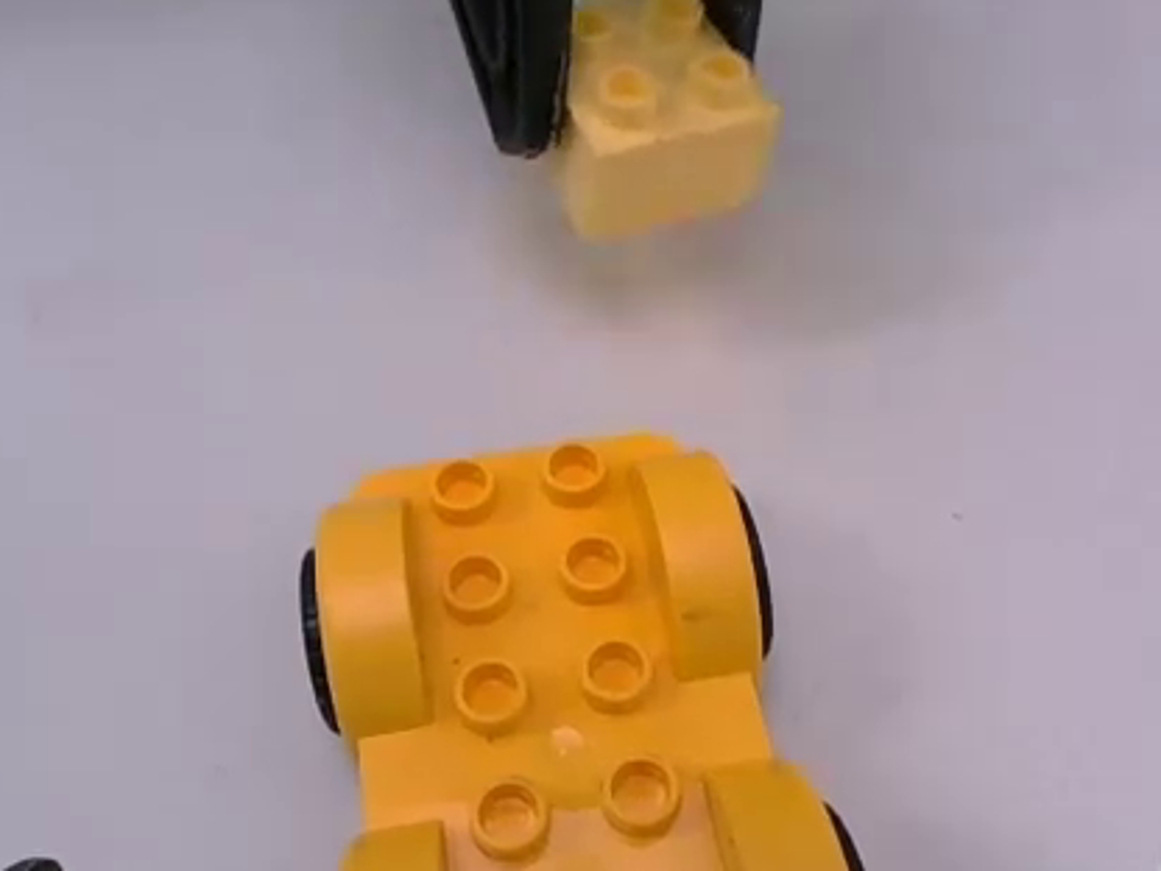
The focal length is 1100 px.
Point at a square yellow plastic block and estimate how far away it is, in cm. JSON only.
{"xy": [671, 127], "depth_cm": 16.9}
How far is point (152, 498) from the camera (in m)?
0.18
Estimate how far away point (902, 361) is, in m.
0.20
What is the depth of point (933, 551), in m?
0.18
